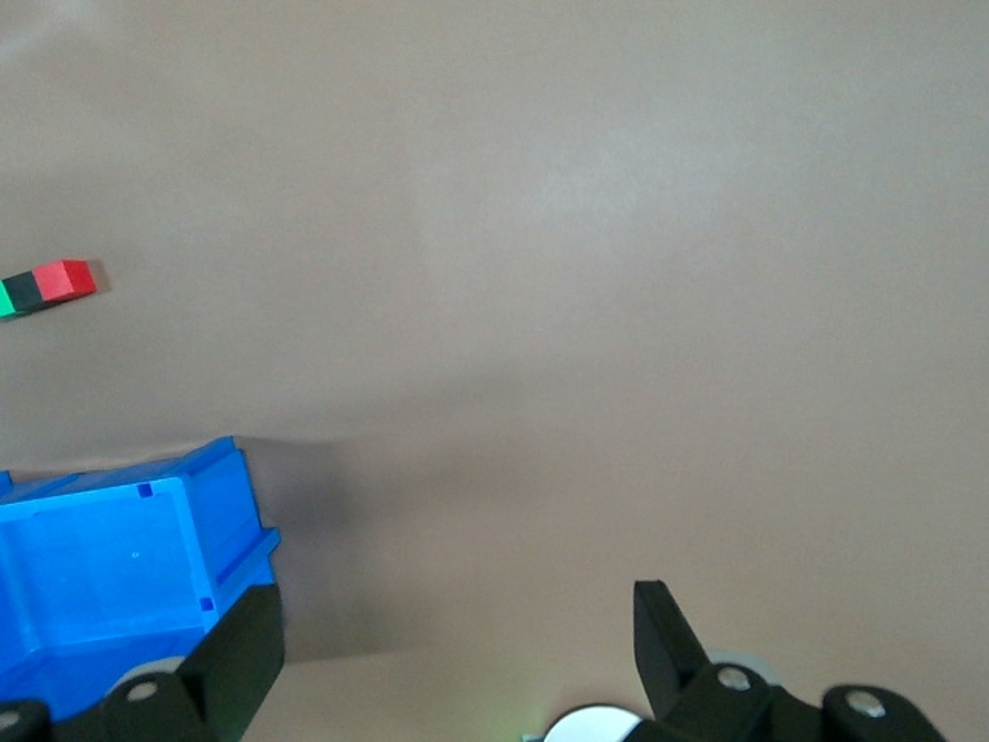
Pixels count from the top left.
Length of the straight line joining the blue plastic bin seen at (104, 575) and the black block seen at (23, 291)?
Roughly 34.0 cm in a straight line.
